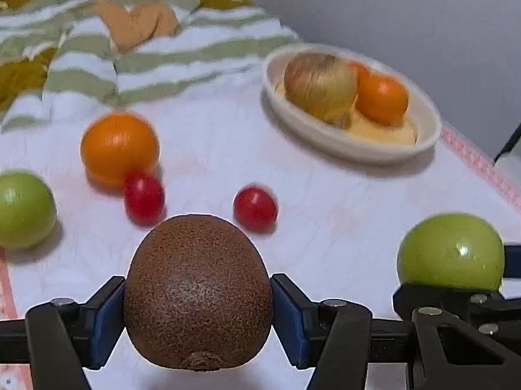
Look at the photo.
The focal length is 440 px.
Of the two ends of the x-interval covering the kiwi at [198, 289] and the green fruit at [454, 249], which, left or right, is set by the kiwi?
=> left
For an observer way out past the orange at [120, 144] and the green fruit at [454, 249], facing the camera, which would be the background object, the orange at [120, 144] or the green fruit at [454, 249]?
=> the green fruit
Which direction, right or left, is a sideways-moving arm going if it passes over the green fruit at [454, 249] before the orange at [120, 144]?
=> left
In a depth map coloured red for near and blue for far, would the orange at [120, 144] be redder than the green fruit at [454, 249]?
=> no
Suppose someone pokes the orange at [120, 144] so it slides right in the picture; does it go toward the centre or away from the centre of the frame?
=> toward the centre
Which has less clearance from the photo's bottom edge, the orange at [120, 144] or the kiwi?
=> the kiwi
